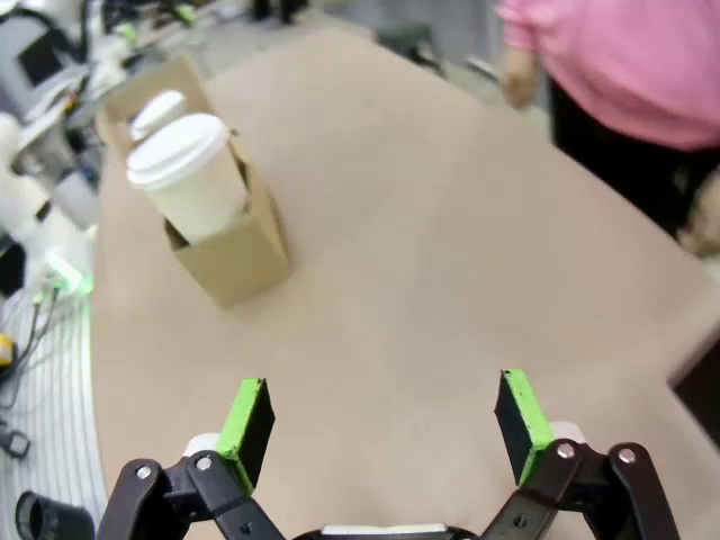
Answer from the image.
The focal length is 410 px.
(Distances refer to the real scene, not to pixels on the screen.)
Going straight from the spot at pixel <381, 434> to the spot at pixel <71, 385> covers 24.3 inches.
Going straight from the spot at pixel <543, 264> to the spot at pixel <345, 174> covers 10.1 inches.
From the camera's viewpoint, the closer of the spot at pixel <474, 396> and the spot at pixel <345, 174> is the spot at pixel <474, 396>.
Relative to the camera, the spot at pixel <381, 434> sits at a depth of 11.5 inches.
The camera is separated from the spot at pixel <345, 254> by 16.0 inches.
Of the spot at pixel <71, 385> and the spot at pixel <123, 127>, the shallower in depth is the spot at pixel <123, 127>.
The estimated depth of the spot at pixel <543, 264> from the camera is 13.5 inches.
